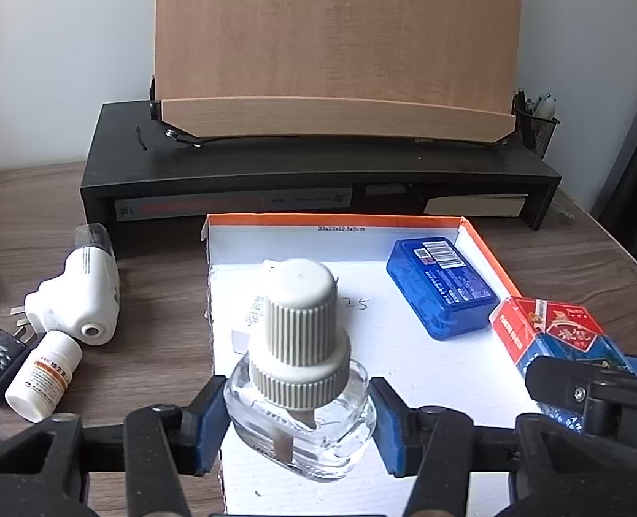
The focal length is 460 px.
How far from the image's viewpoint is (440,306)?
13.18 inches

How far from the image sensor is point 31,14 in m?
0.383

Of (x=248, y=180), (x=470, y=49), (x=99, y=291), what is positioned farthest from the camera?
(x=470, y=49)

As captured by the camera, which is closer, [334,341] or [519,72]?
[334,341]

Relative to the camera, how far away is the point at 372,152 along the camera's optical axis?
422 mm

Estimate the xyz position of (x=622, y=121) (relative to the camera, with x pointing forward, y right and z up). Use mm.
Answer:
(753, 618, 286)

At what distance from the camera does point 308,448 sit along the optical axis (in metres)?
0.119

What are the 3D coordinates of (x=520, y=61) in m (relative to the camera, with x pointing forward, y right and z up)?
(0.612, 0.311, 0.306)

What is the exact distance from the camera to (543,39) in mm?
595

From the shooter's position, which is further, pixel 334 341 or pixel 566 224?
pixel 566 224

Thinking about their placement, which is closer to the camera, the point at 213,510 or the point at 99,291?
the point at 213,510

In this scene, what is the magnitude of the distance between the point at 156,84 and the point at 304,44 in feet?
0.451

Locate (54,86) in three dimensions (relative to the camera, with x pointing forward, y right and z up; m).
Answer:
(0.443, -0.302, 0.204)

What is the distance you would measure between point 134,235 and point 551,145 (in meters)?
0.709

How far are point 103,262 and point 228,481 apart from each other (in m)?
0.171

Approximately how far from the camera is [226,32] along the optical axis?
36.4 cm

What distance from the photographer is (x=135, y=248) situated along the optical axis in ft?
1.266

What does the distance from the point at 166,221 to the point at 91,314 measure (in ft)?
0.553

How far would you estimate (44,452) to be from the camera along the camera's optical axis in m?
0.079

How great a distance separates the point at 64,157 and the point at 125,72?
133 millimetres

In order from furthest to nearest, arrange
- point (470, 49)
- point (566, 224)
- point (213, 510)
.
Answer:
point (566, 224) > point (470, 49) > point (213, 510)

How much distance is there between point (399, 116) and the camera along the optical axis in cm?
43.5

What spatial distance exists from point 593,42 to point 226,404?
0.817m
